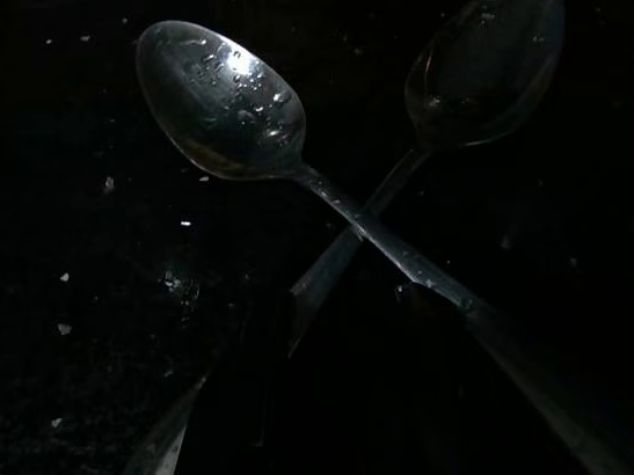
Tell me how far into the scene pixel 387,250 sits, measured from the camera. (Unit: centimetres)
That's 11.6 centimetres.
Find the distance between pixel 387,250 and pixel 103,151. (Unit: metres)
About 0.098 metres, straight-line.
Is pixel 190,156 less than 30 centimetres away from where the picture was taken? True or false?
True.
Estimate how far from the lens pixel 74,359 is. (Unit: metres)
About 0.116 metres from the camera.
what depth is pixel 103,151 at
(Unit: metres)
It's roughly 0.151 metres from the lens.
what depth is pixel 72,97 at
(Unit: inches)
Roughly 6.5 inches from the viewpoint.
